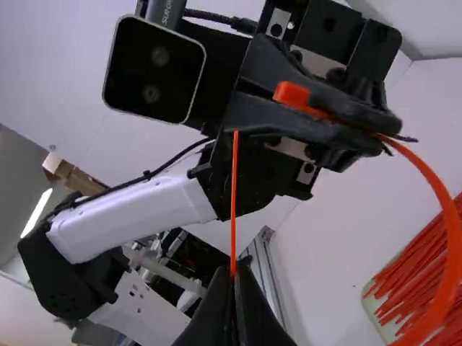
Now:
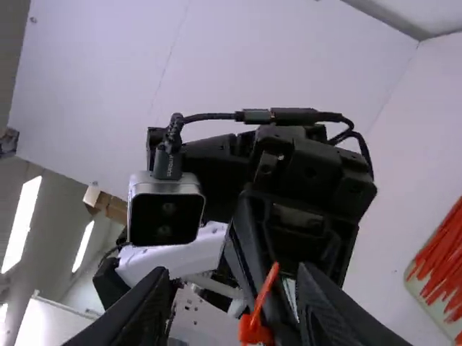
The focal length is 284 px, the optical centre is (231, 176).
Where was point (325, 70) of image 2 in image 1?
hidden
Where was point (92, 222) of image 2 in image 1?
[50, 190]
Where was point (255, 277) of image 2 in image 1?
moved
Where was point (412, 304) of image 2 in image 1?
[365, 322]
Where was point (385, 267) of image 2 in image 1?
[345, 280]
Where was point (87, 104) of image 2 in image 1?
[55, 58]
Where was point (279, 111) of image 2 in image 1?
moved
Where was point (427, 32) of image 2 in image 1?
[421, 53]
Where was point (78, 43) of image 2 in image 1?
out of view
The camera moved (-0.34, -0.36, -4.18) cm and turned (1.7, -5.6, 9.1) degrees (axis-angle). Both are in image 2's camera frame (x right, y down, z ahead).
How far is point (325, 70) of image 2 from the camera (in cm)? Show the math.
Match in image 1: hidden, so can't triangulate
Depth ≈ 78.0 cm
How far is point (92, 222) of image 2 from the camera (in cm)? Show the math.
Match in image 1: (50, 190)
Lens distortion: small
Without the rotation = (50, 190) rotated by (-1.7, 5.6, -9.1) degrees = (91, 222)
Disparity in x = 91 - 92 = -1 px, too small to triangulate
Depth ≈ 418.0 cm
